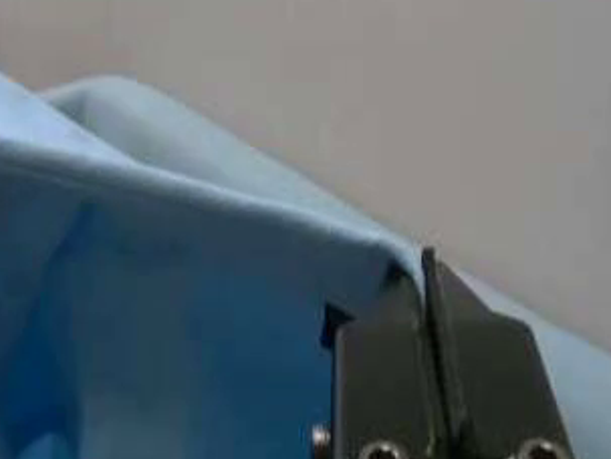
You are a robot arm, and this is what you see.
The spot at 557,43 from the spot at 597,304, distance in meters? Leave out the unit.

0.205

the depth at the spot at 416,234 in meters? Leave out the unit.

0.793

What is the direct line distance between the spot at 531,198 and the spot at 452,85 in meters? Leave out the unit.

0.151

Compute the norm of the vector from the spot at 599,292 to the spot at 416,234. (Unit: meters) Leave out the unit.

0.236

